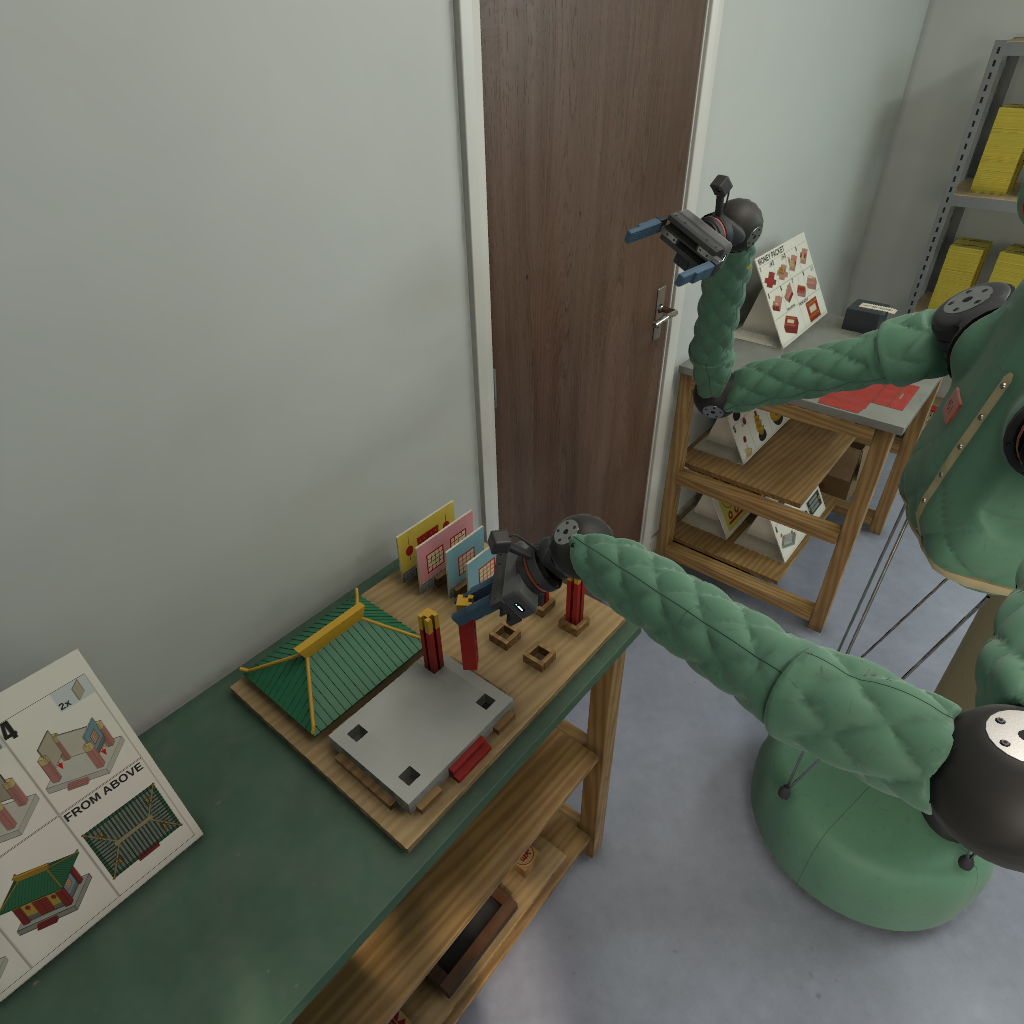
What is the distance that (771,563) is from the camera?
7.820ft

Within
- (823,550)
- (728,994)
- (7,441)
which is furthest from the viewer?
(823,550)

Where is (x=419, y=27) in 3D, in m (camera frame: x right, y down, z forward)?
(-0.135, -0.708, 0.971)

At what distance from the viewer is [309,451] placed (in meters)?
1.101

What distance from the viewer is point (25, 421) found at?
0.765 meters

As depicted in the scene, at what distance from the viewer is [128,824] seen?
83.8 centimetres

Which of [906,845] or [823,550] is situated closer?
[906,845]

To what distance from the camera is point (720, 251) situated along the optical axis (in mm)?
1083

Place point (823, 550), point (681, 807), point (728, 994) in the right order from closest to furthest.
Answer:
1. point (728, 994)
2. point (681, 807)
3. point (823, 550)

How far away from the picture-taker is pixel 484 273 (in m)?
1.251

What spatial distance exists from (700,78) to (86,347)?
1521 mm

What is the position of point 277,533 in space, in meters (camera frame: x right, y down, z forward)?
(-0.393, 0.036, 1.112)

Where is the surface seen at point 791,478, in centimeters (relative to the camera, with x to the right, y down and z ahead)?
(93.9, -11.3, 223.1)

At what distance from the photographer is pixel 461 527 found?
1.261 meters

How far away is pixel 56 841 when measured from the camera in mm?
789

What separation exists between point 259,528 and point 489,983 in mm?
1120

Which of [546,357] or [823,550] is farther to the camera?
[823,550]

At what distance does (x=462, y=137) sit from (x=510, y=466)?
28.08 inches

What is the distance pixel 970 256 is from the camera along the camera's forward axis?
2.772 meters

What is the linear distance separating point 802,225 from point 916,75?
3.500 feet

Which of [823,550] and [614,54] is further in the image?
[823,550]

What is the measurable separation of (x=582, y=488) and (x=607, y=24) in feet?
3.565

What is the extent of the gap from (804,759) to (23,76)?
185.2 centimetres
